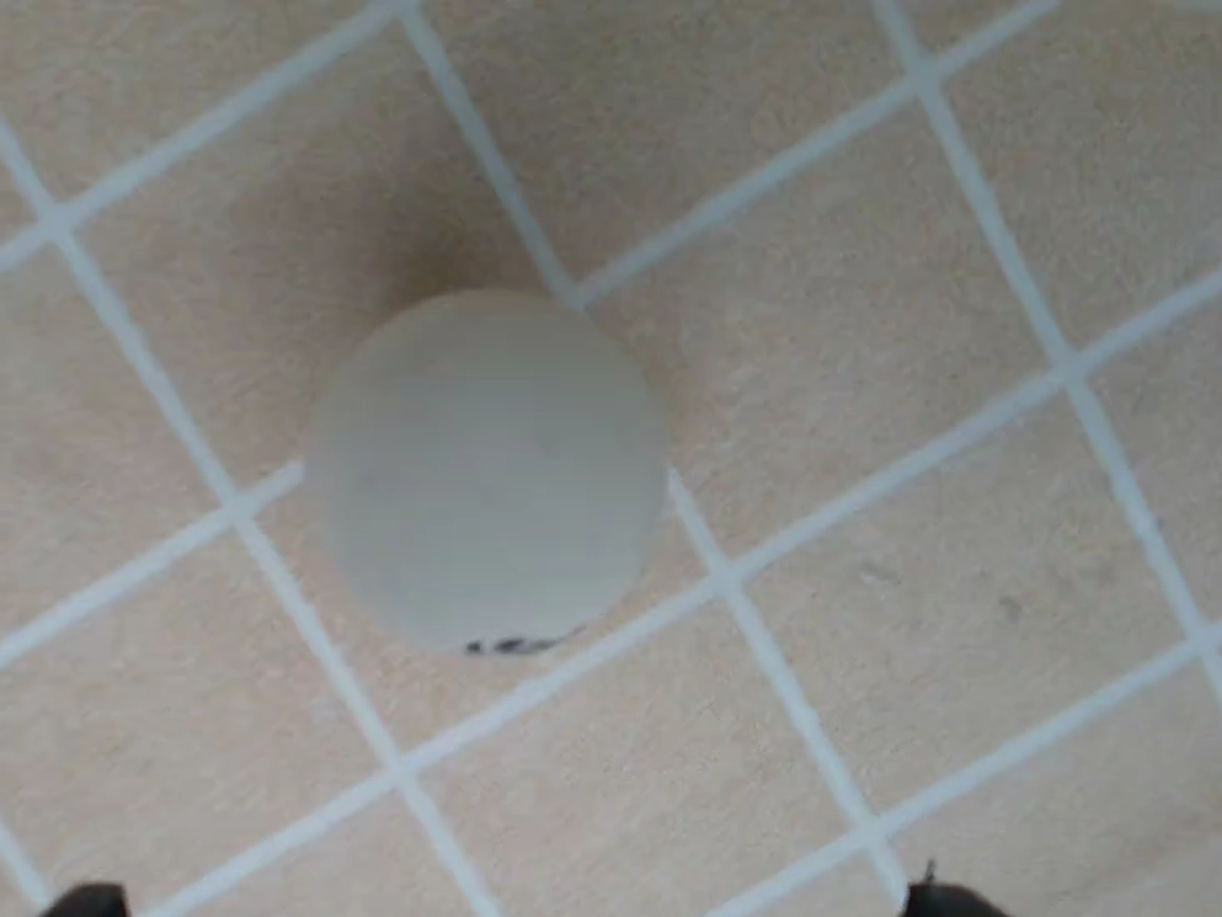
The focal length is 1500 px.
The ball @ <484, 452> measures 3.8 cm across.
